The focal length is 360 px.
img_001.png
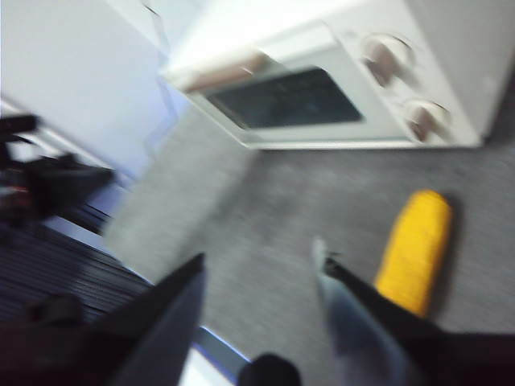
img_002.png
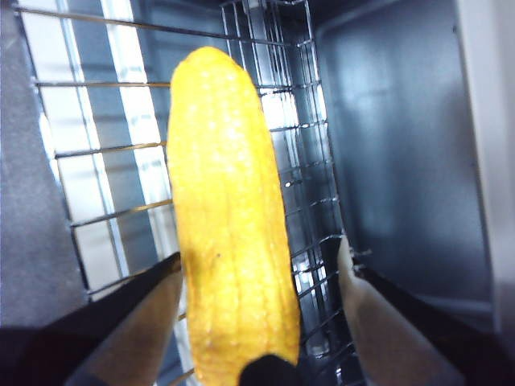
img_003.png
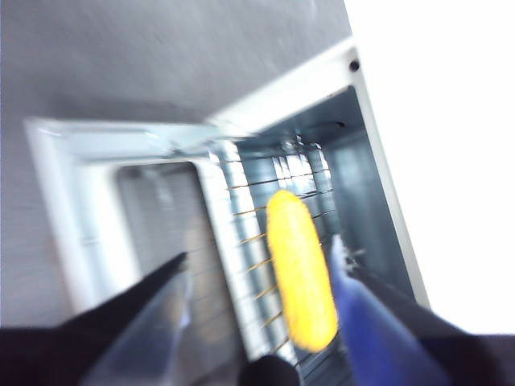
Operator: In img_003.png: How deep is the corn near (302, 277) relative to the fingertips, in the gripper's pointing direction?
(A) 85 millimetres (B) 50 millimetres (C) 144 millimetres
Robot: C
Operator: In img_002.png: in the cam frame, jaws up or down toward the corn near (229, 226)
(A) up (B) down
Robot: A
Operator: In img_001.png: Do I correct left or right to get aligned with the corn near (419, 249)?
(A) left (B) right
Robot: B
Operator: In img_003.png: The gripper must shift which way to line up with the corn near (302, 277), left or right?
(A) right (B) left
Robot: A
